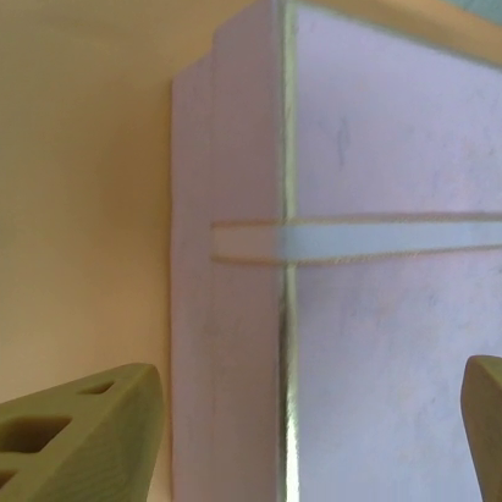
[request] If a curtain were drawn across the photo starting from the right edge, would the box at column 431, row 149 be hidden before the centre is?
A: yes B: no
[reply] A
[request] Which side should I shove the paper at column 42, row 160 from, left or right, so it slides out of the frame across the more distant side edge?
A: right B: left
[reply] B
